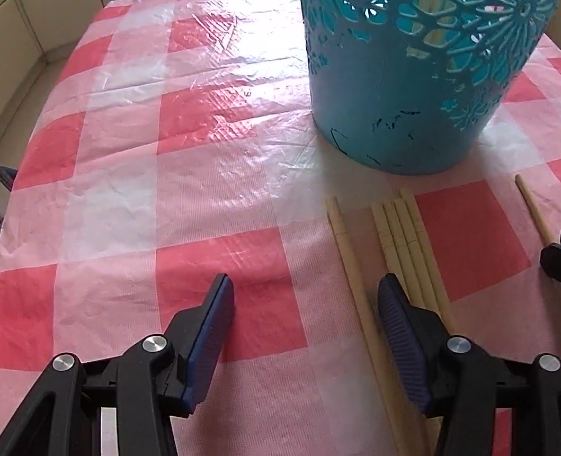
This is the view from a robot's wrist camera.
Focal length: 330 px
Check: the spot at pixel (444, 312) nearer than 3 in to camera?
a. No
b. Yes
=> a.
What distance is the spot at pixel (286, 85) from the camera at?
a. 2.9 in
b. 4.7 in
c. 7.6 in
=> c.
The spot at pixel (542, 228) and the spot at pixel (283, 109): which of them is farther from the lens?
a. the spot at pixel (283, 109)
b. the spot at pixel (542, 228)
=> a.
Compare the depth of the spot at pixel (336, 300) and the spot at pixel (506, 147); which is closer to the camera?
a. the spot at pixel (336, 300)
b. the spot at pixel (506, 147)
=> a.
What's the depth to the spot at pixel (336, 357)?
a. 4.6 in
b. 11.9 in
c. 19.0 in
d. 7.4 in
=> a.
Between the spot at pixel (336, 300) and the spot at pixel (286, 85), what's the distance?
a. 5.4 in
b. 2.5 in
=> a.
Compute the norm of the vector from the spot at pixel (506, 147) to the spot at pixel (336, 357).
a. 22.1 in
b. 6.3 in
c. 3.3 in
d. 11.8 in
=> b.
